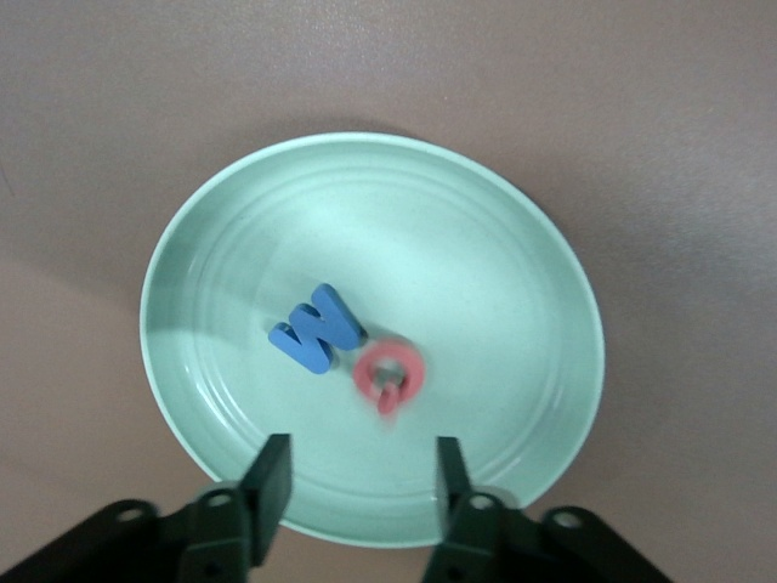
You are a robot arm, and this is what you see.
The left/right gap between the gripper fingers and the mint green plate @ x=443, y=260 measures 3.3 cm right.
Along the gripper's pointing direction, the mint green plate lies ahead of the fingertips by 4.7 cm.
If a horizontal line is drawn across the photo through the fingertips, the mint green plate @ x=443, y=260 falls above it.
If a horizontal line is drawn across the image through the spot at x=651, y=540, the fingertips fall above it.
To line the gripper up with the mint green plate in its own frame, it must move 7.4 cm up.
